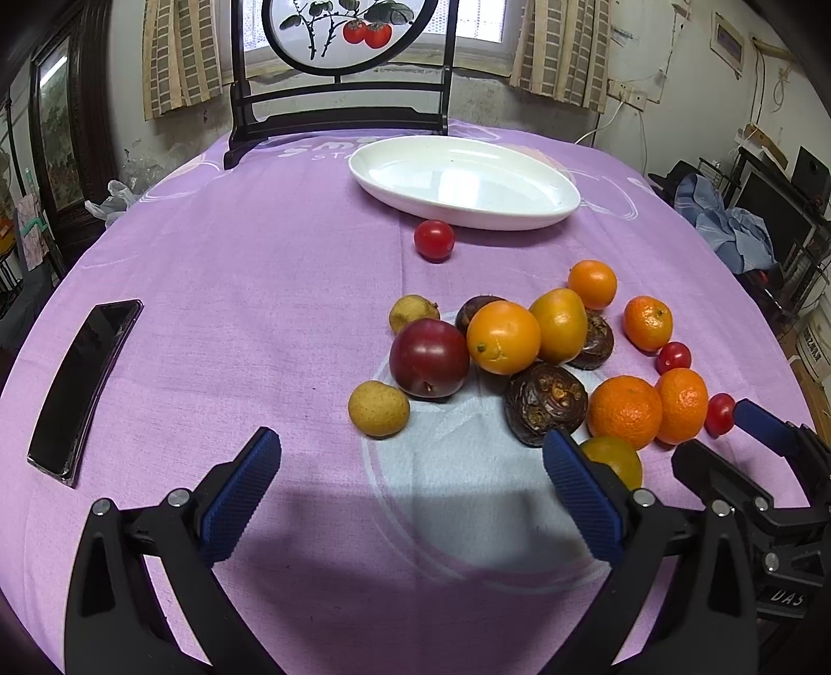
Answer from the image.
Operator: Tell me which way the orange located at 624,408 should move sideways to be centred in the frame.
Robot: Left
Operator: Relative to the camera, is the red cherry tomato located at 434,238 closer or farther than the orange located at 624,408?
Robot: Farther
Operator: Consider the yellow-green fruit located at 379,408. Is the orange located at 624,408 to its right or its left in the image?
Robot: Right
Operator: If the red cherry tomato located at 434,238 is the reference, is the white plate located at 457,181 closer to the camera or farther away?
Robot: Farther
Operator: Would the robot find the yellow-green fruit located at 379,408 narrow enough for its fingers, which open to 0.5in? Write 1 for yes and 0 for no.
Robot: 0
